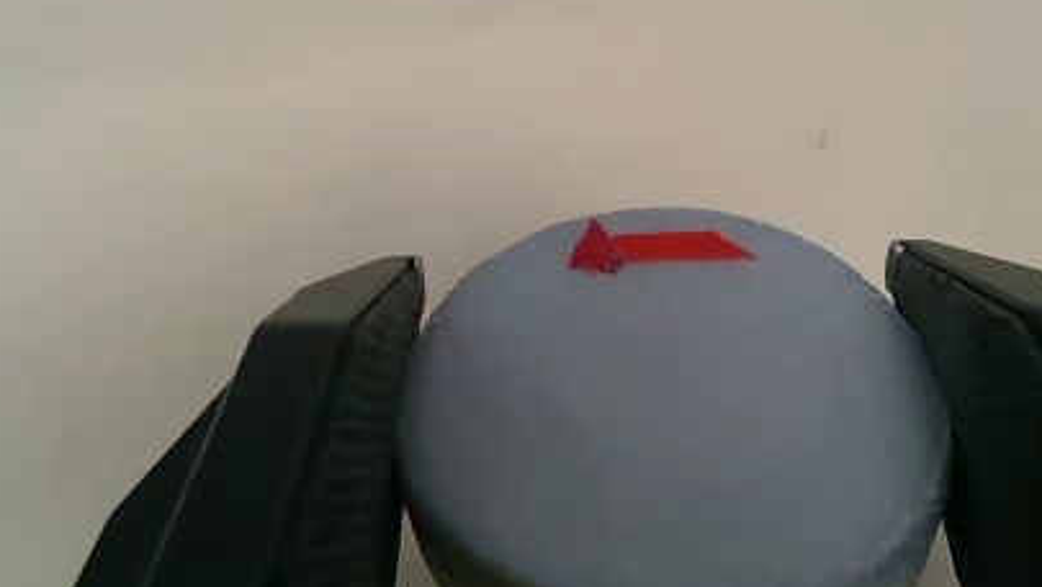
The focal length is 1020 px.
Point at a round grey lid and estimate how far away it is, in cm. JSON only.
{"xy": [672, 449], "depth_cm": 7.8}
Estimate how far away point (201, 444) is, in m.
0.07
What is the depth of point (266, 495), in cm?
6.2
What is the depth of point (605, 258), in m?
0.10
